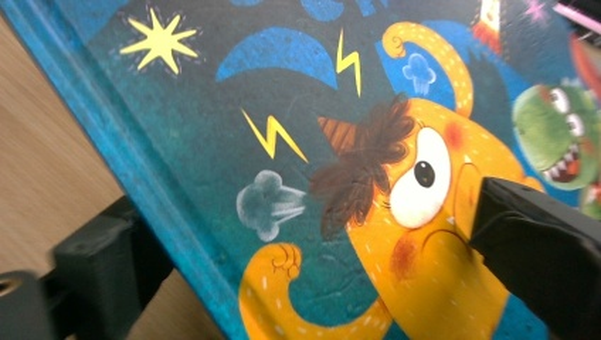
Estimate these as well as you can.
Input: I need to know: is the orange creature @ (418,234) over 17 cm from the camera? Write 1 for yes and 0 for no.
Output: 0
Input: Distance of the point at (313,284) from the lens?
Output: 6.7 cm
